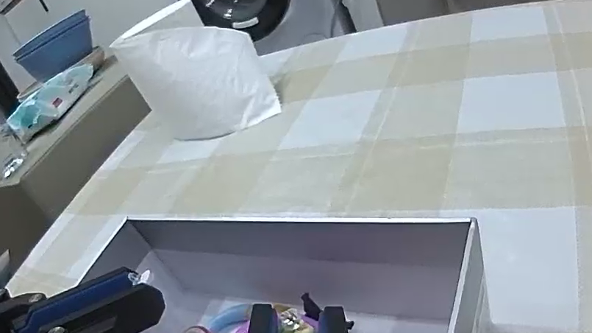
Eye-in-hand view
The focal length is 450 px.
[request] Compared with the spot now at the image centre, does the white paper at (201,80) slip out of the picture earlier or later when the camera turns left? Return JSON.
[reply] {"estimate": "later"}
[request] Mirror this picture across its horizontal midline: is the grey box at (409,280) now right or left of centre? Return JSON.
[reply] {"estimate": "right"}
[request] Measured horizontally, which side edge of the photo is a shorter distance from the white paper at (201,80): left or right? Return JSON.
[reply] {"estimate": "left"}
